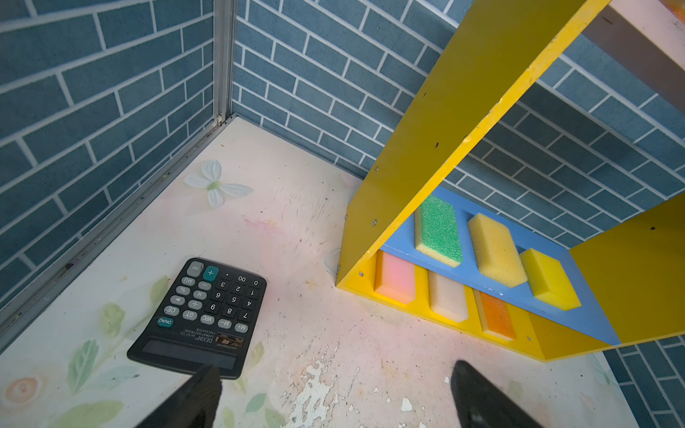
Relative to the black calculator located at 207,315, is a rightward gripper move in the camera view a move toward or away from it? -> Away from.
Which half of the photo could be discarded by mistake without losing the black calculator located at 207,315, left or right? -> Right.
